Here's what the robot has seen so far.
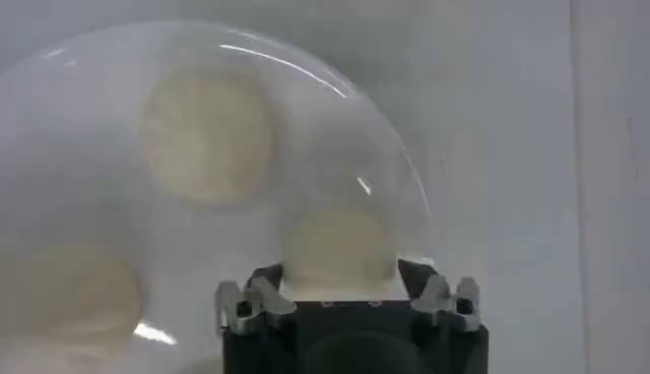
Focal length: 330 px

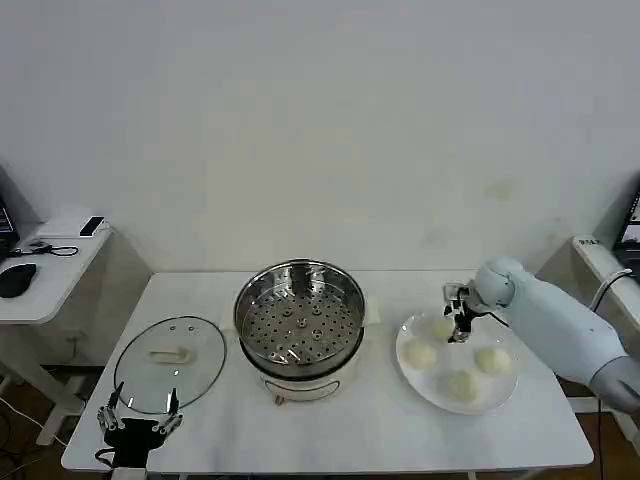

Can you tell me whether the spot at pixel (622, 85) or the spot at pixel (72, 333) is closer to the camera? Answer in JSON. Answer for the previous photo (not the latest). {"value": "spot at pixel (72, 333)"}
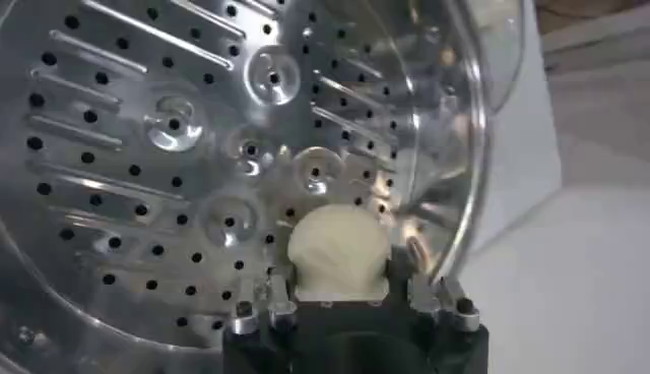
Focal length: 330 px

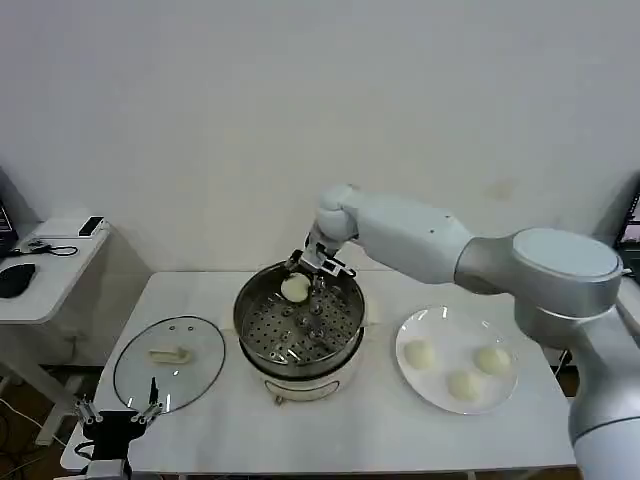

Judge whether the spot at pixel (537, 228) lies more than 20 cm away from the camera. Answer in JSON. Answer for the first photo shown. {"value": true}
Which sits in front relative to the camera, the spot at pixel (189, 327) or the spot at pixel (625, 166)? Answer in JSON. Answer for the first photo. {"value": "spot at pixel (189, 327)"}
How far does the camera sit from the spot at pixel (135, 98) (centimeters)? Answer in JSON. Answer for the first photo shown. {"value_cm": 19.4}
